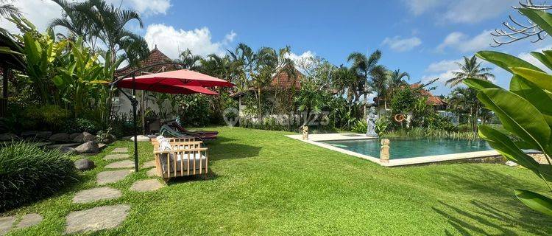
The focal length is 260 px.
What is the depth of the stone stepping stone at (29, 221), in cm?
345.7
